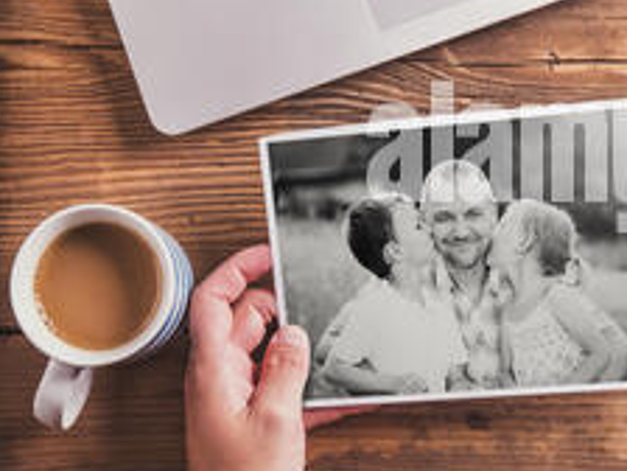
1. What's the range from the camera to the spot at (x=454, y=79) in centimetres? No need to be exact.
78 centimetres
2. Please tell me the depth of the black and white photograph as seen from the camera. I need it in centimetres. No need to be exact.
76 centimetres
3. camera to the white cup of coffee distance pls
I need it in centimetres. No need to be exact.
72 centimetres
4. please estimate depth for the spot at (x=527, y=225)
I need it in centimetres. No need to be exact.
76 centimetres
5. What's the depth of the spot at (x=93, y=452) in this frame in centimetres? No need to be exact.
77 centimetres
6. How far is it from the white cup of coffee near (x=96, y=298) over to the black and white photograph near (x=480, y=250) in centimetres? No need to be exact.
19 centimetres
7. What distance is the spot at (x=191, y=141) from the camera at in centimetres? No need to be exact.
78 centimetres
